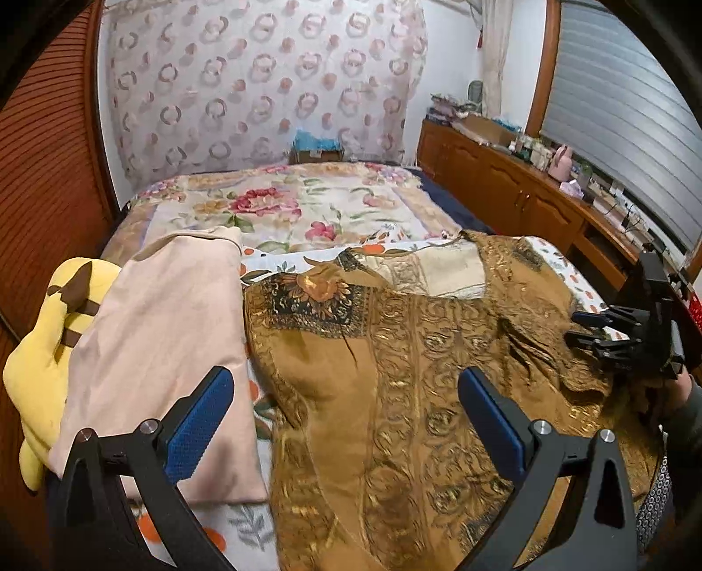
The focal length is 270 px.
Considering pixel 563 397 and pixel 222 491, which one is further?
pixel 563 397

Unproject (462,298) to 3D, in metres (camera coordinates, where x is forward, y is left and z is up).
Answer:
(0.270, -0.125, -0.002)

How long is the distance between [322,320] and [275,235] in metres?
0.610

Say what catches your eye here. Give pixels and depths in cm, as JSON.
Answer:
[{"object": "folded pale pink garment", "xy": [167, 343], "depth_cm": 15.6}]

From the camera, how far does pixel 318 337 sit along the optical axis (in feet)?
0.646

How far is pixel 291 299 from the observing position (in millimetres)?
205

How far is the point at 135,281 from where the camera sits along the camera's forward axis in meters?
0.188

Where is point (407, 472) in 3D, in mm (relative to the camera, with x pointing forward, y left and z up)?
(141, -40, -111)

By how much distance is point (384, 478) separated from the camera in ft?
0.447

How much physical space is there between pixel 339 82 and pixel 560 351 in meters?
1.959

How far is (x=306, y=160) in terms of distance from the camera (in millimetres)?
1581

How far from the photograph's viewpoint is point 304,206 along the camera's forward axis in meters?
0.908

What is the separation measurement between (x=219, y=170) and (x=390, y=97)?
1.326 meters

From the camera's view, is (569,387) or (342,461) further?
(569,387)

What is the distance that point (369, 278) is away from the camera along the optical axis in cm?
24.7

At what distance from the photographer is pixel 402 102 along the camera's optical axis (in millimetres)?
1600

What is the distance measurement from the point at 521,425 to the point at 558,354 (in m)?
0.205

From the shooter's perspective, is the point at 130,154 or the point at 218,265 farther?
the point at 130,154
